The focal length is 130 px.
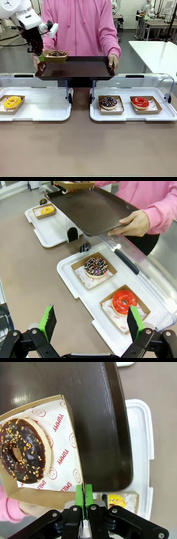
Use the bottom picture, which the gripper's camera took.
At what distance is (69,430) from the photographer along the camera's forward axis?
0.491 feet

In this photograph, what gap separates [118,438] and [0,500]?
29.3 centimetres

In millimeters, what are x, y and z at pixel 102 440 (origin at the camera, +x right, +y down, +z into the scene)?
(24, -16, 222)

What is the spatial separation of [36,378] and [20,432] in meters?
0.140

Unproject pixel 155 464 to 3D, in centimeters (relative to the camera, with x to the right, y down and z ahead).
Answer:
(22.2, 4.7, 40.3)

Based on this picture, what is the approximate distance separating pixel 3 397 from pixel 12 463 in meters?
0.178

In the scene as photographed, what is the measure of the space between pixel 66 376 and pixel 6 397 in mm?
143

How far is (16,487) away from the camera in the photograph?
0.635ft

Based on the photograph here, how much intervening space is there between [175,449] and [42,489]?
1.342 feet

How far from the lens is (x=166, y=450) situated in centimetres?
38.3

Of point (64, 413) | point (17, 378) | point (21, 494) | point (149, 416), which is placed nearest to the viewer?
point (64, 413)

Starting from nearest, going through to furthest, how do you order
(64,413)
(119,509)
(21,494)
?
(119,509), (64,413), (21,494)

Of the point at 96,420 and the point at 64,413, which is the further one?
the point at 96,420

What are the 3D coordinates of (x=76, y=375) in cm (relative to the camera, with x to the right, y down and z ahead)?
(-1.8, -12.6, 20.0)

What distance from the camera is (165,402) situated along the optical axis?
0.348 m

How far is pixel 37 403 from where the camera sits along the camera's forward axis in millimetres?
141

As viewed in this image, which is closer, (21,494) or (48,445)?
(48,445)

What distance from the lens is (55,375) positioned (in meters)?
0.207

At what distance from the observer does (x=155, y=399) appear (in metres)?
0.352

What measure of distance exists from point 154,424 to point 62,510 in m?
0.360

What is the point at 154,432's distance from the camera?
38.0 centimetres

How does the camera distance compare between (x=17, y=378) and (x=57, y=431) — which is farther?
(x=17, y=378)

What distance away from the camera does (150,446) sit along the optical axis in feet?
1.201
